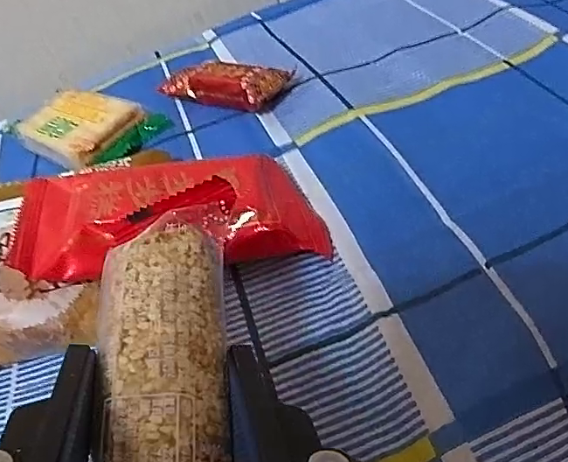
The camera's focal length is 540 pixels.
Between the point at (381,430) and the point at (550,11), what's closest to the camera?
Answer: The point at (381,430).
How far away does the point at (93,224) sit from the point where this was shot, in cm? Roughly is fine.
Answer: 18 centimeters.
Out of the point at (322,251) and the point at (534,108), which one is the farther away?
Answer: The point at (534,108).
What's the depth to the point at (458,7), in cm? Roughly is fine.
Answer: 31 centimeters.
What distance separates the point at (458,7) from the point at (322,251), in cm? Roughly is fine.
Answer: 21 centimeters.
